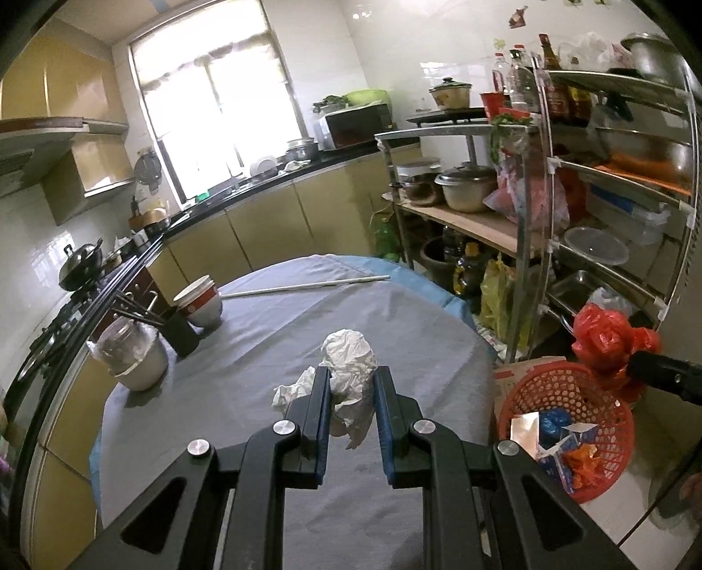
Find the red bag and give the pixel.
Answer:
(608, 337)

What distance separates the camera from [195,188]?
189.1 cm

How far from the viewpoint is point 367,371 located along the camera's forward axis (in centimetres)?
11.4

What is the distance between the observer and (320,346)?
1.585 ft

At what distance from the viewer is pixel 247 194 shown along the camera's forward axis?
1477 mm

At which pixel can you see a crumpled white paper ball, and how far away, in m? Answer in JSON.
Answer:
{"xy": [349, 350], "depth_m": 0.120}

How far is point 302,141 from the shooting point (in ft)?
5.747

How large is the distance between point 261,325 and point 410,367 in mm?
352

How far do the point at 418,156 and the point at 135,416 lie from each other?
190.3cm

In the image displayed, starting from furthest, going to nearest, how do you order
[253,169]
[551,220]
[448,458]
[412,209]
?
[253,169], [412,209], [551,220], [448,458]

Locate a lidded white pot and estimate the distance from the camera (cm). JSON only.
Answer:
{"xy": [132, 355], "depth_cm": 45.4}

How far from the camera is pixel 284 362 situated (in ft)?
1.547

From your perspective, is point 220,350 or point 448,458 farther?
point 220,350

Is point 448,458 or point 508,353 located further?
point 508,353

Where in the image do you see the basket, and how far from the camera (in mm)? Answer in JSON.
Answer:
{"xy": [553, 392], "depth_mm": 370}

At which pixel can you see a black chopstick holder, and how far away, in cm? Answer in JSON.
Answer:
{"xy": [180, 330], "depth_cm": 55.8}

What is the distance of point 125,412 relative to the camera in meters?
0.440

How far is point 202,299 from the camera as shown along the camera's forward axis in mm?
592

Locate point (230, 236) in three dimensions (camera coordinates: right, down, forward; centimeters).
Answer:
(-71.8, -29.7, 153.2)

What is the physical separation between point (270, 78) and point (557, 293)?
2.287 meters

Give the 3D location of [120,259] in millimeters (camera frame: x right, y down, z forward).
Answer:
(-1396, -186, 1252)

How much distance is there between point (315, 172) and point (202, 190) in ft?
3.455

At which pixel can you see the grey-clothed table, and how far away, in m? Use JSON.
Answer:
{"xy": [259, 337], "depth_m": 0.553}
